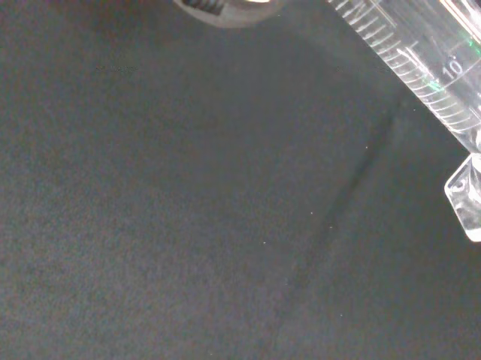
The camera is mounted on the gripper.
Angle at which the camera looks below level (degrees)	74
